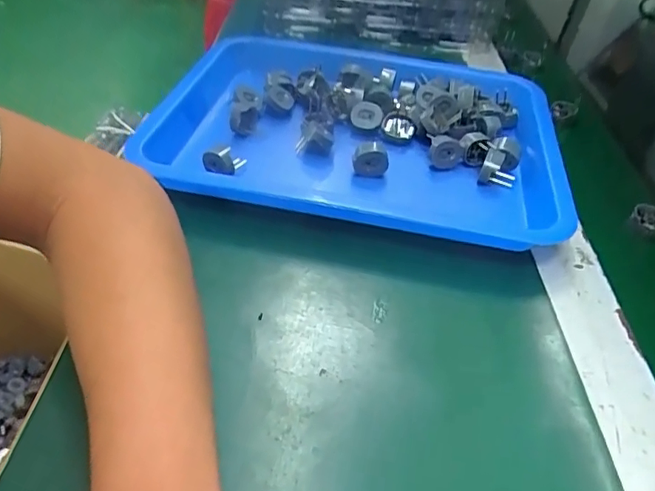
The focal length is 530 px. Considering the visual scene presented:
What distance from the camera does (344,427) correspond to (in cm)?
27.3

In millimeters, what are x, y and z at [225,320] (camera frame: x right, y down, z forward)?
(-61, 45, 315)

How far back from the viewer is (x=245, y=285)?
339mm

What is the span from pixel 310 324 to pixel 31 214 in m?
0.17

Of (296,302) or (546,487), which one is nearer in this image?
(546,487)

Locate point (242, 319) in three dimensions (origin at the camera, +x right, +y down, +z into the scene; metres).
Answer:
(-0.052, 0.044, 0.317)

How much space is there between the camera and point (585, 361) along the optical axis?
31.5cm

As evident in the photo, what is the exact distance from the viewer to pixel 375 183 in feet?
1.42

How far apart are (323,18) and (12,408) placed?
2.630ft

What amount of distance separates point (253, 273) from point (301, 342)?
0.07 m

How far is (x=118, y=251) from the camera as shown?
0.881 feet

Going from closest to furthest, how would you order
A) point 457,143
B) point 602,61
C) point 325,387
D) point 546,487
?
point 546,487 → point 325,387 → point 457,143 → point 602,61

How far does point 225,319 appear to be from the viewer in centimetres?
31.6

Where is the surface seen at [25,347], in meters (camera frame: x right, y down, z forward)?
(-0.593, 0.200, 1.031)

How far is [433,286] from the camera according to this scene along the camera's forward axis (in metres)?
0.35

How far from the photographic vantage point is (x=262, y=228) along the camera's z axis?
388mm

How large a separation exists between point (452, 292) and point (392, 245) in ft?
0.20

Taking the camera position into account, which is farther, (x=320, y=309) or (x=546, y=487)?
(x=320, y=309)

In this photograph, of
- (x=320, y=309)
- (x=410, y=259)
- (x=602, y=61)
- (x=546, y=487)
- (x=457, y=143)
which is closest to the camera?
(x=546, y=487)

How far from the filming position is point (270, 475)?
25.1 centimetres

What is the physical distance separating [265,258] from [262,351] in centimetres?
8.1

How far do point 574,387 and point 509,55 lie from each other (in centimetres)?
51.2

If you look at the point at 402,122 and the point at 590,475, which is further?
the point at 402,122
